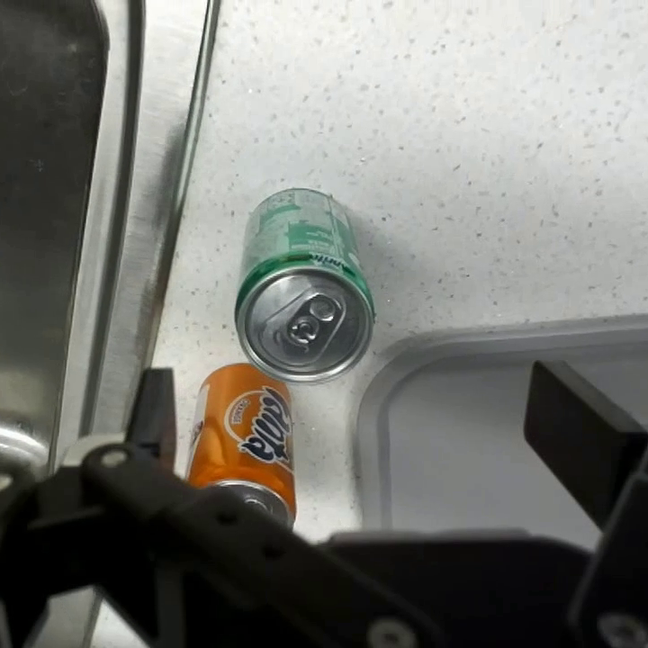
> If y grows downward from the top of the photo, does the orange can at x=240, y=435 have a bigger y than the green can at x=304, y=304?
Yes
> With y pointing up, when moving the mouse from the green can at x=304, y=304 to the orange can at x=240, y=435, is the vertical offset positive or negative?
Negative
